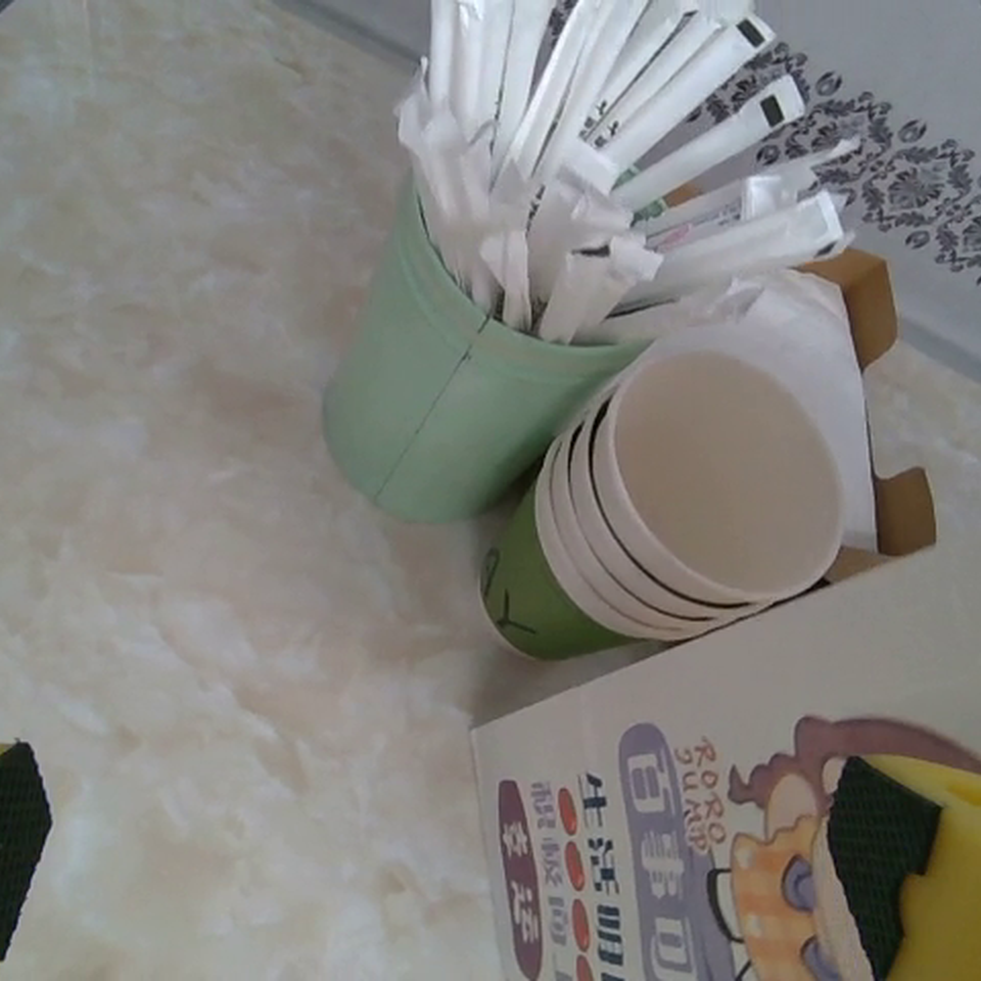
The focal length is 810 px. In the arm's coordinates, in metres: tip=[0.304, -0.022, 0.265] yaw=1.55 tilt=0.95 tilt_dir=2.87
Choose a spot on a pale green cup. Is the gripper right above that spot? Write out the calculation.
Pale green cup: at (436, 399)
Going straight down, the gripper lands at: (221, 852)
Offset right in the image ≈ 0.049 m
Offset up in the image ≈ 0.152 m
Image right, in the arm's axes = (cos(yaw), sin(yaw)) = (cos(1.55), sin(1.55)) = (0.021, 1.000)
Image up, in the arm's axes = (-sin(yaw), cos(yaw)) = (-1.000, 0.021)
Move = offset right × image right + offset up × image up = 0.049 × (0.021, 1.000) + 0.152 × (-1.000, 0.021) = (-0.151, 0.052) m
New position = tip + move = (0.304, -0.022) + (-0.151, 0.052) = (0.153, 0.030) m
Distance to move = √((-0.151)² + 0.052²) = 0.160 m
Lined up (within 0.02 m)? 0.160 ≥ 0.02, so no
